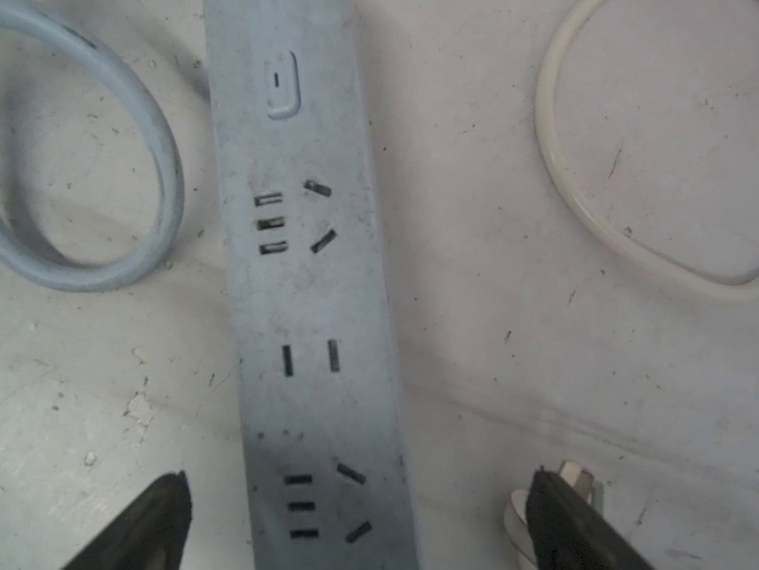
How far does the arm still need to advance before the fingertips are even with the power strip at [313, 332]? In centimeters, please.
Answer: About 2.8 cm
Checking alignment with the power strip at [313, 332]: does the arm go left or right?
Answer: Left
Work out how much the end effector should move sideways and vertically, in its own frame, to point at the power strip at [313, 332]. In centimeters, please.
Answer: Left: 1.2 cm; up: 2.3 cm
